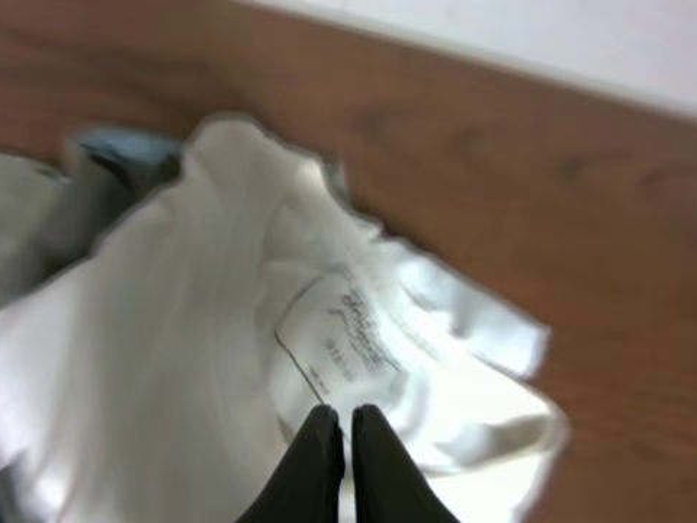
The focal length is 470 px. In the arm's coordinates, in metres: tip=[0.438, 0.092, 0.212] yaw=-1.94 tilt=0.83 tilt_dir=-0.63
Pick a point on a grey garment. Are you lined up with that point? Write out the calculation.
Grey garment: pixel (35, 212)
Where the gripper would land, going straight down: (273, 426)
Error right in the image ~ -0.125 m
Error up in the image ~ 0.106 m
Image right, in the arm's axes = (cos(yaw), sin(yaw)) = (cos(-1.94), sin(-1.94)) = (-0.361, -0.933)
Image up, in the arm's axes = (-sin(yaw), cos(yaw)) = (0.933, -0.361)
Move = error right * image right + error up * image up = -0.125 * (-0.361, -0.933) + 0.106 * (0.933, -0.361) = (0.144, 0.078) m
New position = tip + move = (0.438, 0.092) + (0.144, 0.078) = (0.582, 0.170) m
Distance to move = sqrt(0.144**2 + 0.078**2) = 0.164 m
Lined up (within 0.02 m)? 0.164 >= 0.02, so no
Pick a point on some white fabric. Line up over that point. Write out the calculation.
White fabric: pixel (246, 305)
Where the gripper would land, going straight down: (273, 426)
Error right in the image ~ -0.015 m
Error up in the image ~ 0.049 m
Image right, in the arm's axes = (cos(yaw), sin(yaw)) = (cos(-1.94), sin(-1.94)) = (-0.361, -0.933)
Image up, in the arm's axes = (-sin(yaw), cos(yaw)) = (0.933, -0.361)
Move = error right * image right + error up * image up = -0.015 * (-0.361, -0.933) + 0.049 * (0.933, -0.361) = (0.051, -0.004) m
New position = tip + move = (0.438, 0.092) + (0.051, -0.004) = (0.489, 0.088) m
Distance to move = sqrt(0.051**2 + (-0.004)**2) = 0.051 m
Lined up already (within 0.02 m)? 0.051 >= 0.02, so no
